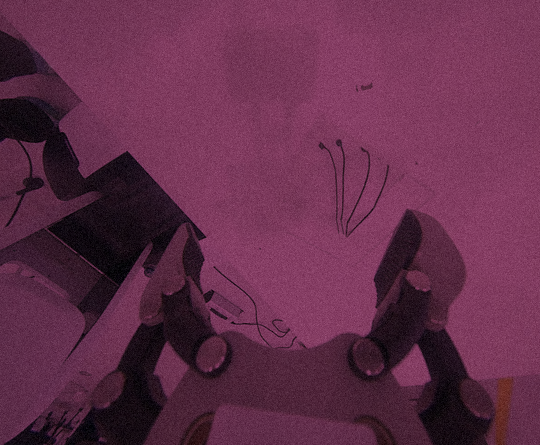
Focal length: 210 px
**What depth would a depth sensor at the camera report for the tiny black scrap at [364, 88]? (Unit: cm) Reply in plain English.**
The distance between the lens and the tiny black scrap at [364, 88] is 13.8 cm.

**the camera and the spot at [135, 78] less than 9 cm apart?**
no

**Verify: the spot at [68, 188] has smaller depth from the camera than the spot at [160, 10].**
no

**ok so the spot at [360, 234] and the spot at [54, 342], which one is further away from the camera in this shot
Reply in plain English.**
Between the spot at [54, 342] and the spot at [360, 234], the one that lies farther from the camera is the spot at [54, 342].

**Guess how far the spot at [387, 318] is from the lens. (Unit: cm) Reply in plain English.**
Relative to the camera, the spot at [387, 318] sits at a depth of 6.6 cm.

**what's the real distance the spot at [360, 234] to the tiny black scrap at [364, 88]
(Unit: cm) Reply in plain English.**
Measured in 3D, the distance from the spot at [360, 234] to the tiny black scrap at [364, 88] is 13.7 cm.

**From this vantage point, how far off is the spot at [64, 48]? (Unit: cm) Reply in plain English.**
The spot at [64, 48] appears at a camera distance of 16.3 cm.

